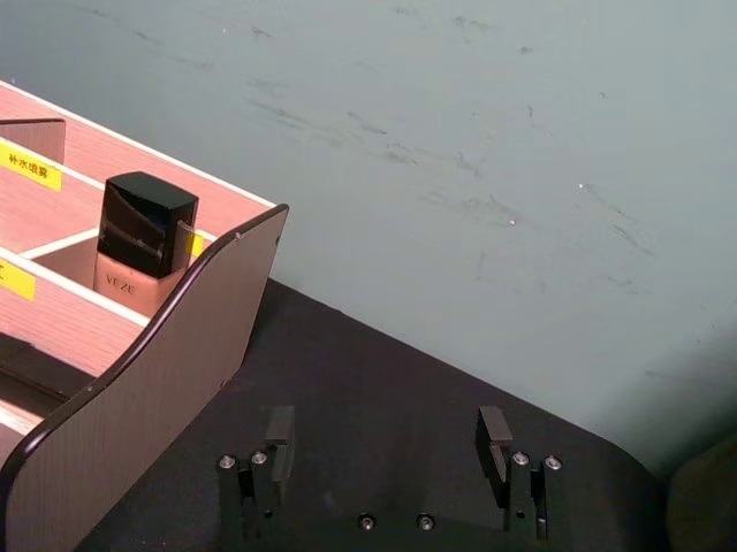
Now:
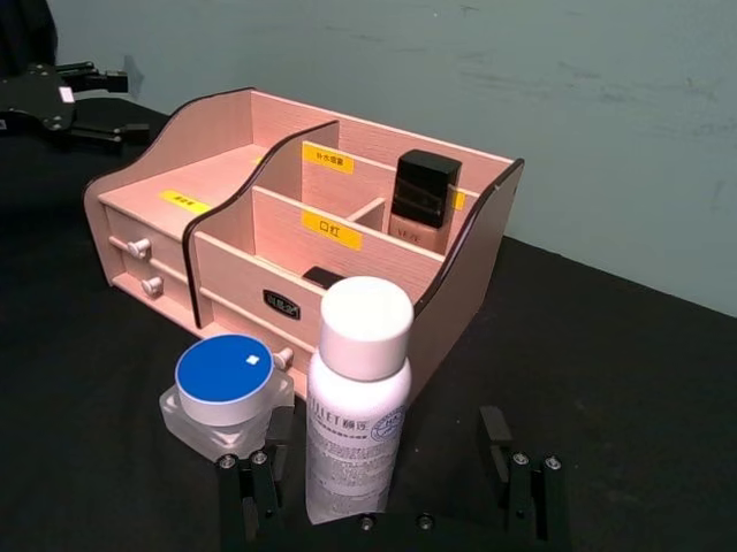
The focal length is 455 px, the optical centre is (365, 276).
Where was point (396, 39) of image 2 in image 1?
[178, 47]
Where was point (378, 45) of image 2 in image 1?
[156, 48]
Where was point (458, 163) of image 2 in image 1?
[194, 198]
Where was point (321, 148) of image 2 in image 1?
[18, 150]
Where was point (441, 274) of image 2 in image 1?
[136, 346]
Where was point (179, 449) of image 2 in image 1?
out of view
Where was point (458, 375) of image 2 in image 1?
[184, 468]
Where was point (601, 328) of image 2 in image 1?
[368, 398]
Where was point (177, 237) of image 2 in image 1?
out of view
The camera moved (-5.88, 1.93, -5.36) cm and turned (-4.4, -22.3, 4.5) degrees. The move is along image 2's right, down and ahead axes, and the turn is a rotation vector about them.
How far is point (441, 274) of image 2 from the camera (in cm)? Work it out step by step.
In image 1: (136, 346)
Lens distortion: small
With the camera's turn undone = (136, 346) rotated by (4.4, 22.3, -4.5) degrees = (335, 314)
Parallax in x = 335 - 441 = -106 px
Pixels from centre = 335 - 365 = -30 px
Depth = (focal length * move right - pixels from centre * move ahead) / parallax = (455 * (-5.88) - (-30) * (-5.36)) / (-106) = (-2675.4 - 160.8) / (-106) = -2836.2 / (-106) = 26.8 cm
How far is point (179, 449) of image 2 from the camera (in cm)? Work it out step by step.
In image 1: out of view, so can't triangulate
Depth by eye ≈ 27.1 cm
